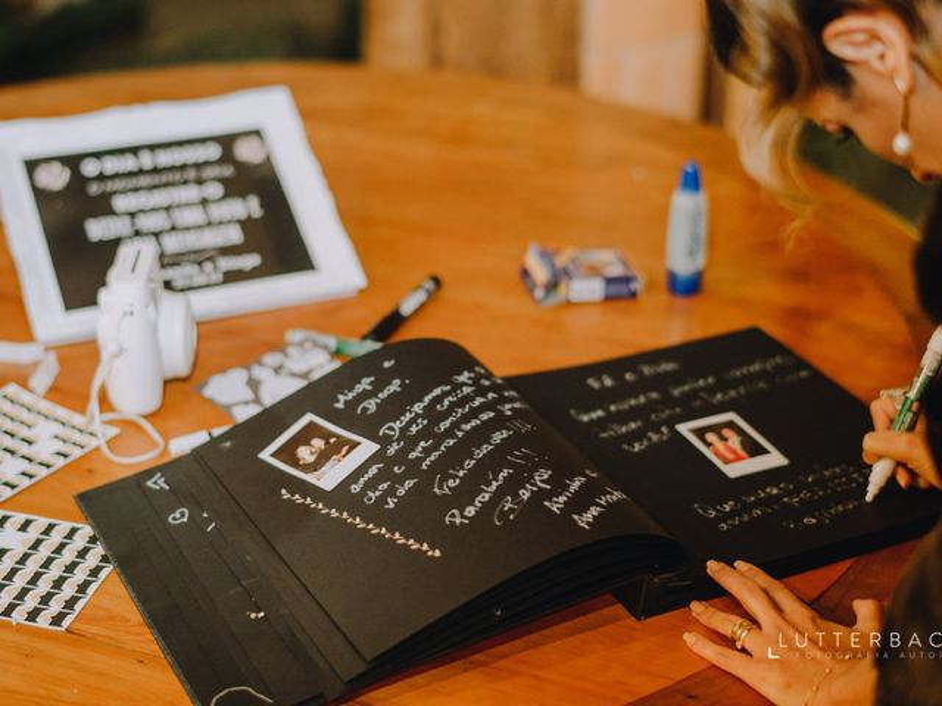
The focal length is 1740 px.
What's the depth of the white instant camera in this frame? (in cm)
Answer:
Roughly 117.3cm
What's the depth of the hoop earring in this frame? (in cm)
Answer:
Roughly 100.3cm
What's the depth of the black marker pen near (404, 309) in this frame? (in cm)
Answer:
Roughly 130.4cm
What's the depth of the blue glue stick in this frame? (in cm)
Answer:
Roughly 132.4cm
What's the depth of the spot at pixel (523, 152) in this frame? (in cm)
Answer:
Roughly 158.4cm
